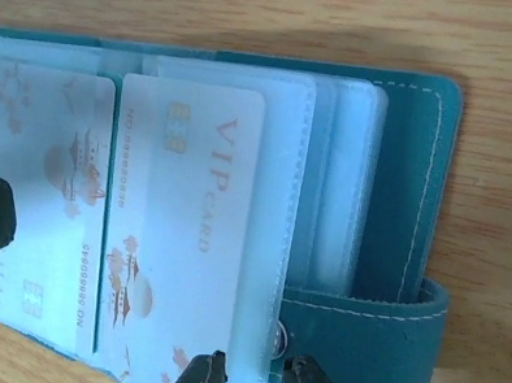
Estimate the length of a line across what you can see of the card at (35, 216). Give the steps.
Physical span ≈ 8.5 cm
Edges: (26, 333), (48, 69)
Apparent span = √((48 − 26)² + (333 − 69)²) = 265 px
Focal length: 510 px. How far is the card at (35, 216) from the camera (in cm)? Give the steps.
Depth = focal length × physical span / apparent span = 510 × 8.5 / 265 = 16.4 cm
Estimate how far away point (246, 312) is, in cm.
10.7
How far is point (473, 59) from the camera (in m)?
0.100
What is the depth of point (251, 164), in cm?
10.4
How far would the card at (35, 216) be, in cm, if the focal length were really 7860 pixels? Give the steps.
Depth = focal length × physical span / apparent span = 7860 × 8.5 / 265 = 252.1 cm
